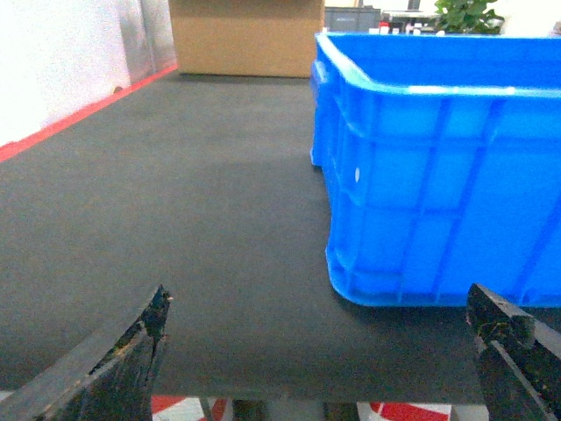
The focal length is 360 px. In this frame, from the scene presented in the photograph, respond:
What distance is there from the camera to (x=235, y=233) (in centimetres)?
37.0

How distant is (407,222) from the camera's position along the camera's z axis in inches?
9.43

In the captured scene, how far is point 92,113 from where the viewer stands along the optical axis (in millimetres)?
766

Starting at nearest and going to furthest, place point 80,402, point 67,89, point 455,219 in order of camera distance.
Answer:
point 80,402 → point 455,219 → point 67,89

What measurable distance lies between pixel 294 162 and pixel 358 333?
31.9 centimetres

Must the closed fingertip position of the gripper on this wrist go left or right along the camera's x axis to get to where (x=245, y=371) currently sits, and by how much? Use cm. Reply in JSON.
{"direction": "left", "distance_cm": 3.9}

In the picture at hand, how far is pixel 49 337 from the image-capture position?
0.260 m

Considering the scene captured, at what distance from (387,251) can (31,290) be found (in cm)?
29.2

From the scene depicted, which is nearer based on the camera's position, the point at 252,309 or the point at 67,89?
the point at 252,309

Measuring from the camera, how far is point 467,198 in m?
0.226

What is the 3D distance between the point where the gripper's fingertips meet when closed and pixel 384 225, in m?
0.154

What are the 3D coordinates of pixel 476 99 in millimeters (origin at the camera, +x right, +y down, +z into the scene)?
(100, -64, 190)

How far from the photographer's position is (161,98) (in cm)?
86.9

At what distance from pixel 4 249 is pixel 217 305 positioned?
0.230 meters

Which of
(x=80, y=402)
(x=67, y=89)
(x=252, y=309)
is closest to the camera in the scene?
(x=80, y=402)

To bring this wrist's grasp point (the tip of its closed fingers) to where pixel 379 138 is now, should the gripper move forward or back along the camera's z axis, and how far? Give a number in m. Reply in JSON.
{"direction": "forward", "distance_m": 0.107}

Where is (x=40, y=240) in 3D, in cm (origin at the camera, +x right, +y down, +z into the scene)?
(-25.0, 2.3, 35.5)

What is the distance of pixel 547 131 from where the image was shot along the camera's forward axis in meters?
0.202

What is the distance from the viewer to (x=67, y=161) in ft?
1.744

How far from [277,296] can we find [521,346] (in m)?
0.228

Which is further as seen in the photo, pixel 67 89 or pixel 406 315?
pixel 67 89

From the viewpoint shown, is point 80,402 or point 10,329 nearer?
point 80,402

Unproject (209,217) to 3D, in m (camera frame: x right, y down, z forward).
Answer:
(-0.089, -0.001, 0.396)

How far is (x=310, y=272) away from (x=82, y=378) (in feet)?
0.849

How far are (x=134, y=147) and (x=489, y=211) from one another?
0.532 metres

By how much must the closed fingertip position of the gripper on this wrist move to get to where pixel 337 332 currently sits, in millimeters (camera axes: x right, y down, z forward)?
(27, 64, 166)

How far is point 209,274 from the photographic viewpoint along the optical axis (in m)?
0.315
